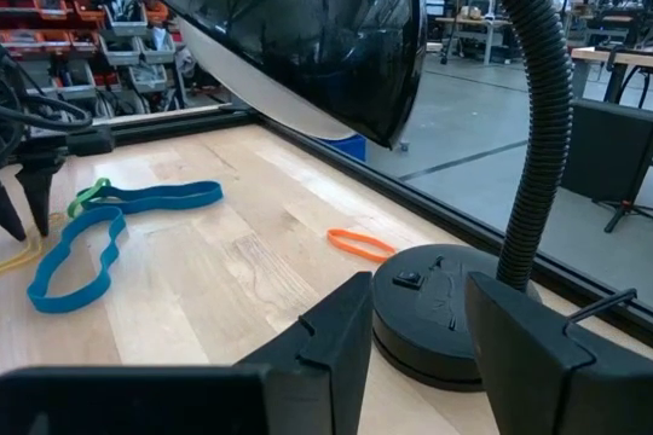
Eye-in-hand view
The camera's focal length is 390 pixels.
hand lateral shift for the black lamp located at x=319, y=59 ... 3.4 cm to the left
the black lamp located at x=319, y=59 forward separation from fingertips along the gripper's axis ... 6.7 cm
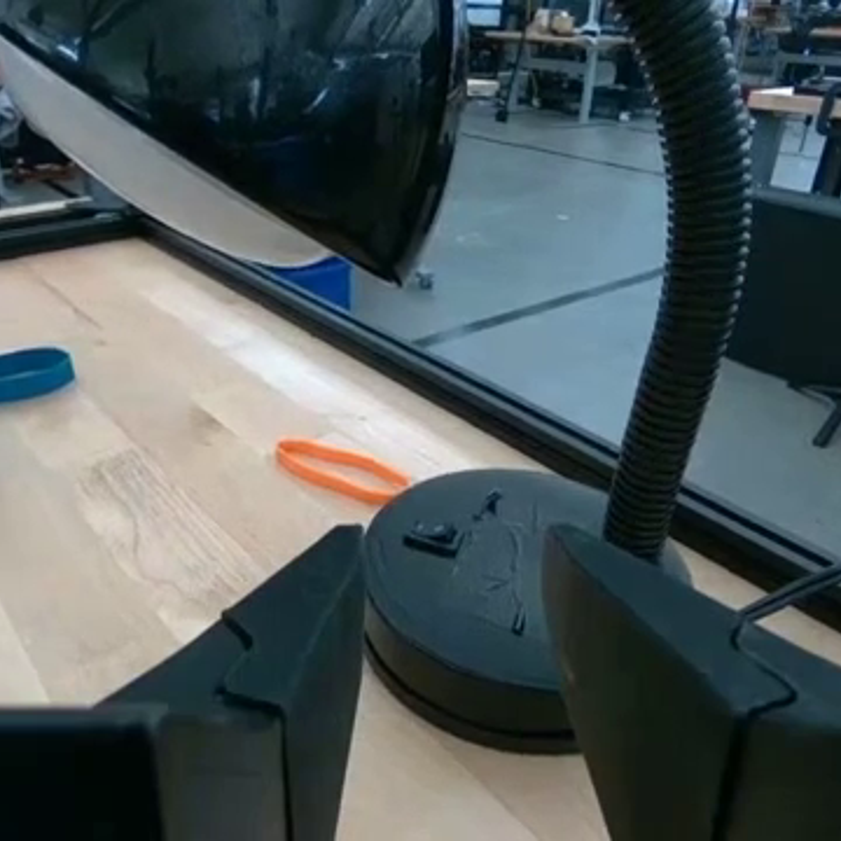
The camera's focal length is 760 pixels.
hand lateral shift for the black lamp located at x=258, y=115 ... 3.5 cm to the left
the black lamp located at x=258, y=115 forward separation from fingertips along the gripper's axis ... 6.7 cm
